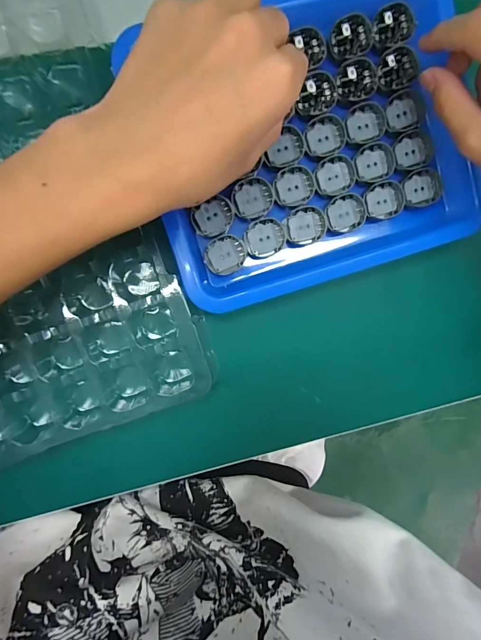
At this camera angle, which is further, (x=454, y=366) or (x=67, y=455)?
(x=454, y=366)

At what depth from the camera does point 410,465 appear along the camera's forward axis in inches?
39.94

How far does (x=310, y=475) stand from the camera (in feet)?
1.31

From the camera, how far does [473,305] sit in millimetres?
292

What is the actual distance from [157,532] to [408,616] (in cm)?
19.3

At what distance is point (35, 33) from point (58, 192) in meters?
0.17

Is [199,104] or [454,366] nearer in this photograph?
[199,104]

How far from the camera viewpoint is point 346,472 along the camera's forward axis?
3.464 ft

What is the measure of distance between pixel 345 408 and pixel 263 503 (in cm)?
10.0

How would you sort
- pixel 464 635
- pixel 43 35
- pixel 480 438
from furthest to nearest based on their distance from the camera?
pixel 480 438
pixel 43 35
pixel 464 635

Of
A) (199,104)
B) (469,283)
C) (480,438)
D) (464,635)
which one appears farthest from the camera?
(480,438)

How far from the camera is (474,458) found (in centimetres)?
108.7

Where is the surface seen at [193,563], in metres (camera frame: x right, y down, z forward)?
(-0.035, 0.185, 0.276)

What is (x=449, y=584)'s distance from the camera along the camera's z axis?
205 millimetres

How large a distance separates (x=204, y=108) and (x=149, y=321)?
0.496 feet

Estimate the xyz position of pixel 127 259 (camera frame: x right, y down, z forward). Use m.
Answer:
(-0.072, -0.038, 0.247)

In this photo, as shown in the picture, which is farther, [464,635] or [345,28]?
[345,28]

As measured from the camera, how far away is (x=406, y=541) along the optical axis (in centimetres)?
23.3

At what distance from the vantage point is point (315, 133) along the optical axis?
26.0 centimetres

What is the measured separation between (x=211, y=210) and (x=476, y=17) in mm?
173

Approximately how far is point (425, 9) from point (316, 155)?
11.1cm

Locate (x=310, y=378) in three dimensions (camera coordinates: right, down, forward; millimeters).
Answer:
(55, 46, 289)

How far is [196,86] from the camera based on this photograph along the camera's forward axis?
0.526 feet
